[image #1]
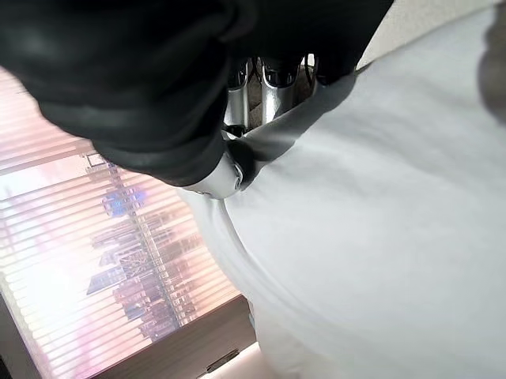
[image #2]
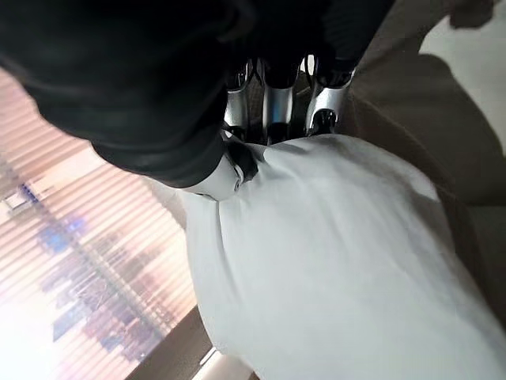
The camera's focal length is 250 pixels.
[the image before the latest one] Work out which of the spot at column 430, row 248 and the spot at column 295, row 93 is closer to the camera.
the spot at column 430, row 248
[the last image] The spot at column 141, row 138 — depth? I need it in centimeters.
approx. 6.1 centimetres
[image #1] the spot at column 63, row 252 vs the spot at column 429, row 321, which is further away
the spot at column 63, row 252
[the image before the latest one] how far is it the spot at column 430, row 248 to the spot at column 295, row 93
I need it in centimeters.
approx. 8.8 centimetres
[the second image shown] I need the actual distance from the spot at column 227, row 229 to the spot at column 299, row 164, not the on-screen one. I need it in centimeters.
approx. 4.5 centimetres
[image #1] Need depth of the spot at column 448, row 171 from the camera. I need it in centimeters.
approx. 9.4 centimetres
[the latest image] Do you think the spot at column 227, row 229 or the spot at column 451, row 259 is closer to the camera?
the spot at column 451, row 259
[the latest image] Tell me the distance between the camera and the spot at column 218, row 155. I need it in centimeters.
approx. 8.8 centimetres
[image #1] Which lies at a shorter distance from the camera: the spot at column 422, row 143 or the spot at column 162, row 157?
the spot at column 162, row 157
